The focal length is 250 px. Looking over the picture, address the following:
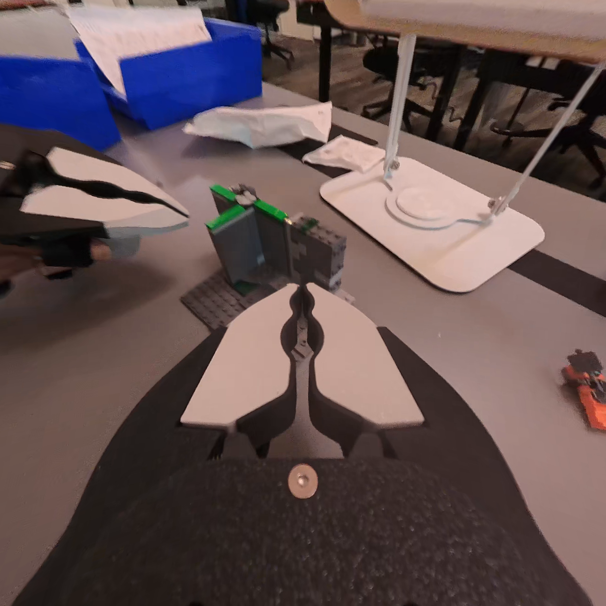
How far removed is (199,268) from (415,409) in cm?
24.8

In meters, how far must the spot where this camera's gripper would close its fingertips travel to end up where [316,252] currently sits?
0.051

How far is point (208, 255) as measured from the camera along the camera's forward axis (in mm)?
275

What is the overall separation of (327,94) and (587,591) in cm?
275.4

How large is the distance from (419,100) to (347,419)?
10.734 feet

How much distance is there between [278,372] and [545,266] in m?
0.311

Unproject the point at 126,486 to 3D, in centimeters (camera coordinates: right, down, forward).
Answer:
(-3.6, 3.8, 5.2)

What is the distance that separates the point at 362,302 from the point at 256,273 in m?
0.104

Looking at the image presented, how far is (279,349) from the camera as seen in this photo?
0.280 feet

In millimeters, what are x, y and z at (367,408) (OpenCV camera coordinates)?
(17, 28, 67)

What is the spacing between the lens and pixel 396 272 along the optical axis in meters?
0.253

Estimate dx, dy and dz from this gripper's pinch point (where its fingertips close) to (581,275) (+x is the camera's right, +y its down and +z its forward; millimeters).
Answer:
(270, -19, 102)

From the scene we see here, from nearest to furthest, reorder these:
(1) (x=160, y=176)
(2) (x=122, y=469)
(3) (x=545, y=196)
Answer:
(2) (x=122, y=469), (3) (x=545, y=196), (1) (x=160, y=176)

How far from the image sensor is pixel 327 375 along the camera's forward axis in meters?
0.077

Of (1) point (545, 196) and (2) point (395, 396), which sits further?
(1) point (545, 196)

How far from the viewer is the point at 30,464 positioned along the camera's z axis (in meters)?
0.164

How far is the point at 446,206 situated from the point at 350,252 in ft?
0.431

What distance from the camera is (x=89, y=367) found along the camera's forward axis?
0.202 metres

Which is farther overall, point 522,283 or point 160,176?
point 160,176

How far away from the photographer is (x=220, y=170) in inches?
15.01

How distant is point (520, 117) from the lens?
7.143 ft

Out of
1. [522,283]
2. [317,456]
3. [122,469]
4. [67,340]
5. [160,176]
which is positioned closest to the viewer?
[122,469]

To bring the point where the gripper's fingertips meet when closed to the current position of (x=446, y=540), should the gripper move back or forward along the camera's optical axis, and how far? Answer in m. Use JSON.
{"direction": "back", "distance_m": 0.102}

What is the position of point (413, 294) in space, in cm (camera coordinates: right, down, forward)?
(10.3, -0.8, 23.8)

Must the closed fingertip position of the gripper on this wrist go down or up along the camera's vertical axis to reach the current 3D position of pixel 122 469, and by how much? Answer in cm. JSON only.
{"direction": "down", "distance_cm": 4.4}

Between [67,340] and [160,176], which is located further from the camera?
[160,176]

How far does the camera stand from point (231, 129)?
1.266 feet
